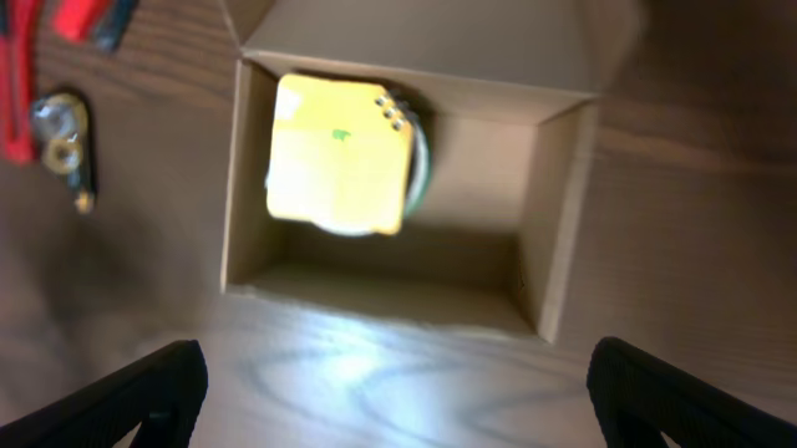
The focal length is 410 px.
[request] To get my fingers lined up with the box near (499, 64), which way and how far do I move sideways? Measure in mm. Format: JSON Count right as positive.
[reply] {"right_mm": 56}
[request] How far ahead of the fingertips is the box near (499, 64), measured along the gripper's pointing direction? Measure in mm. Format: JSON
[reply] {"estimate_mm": 162}
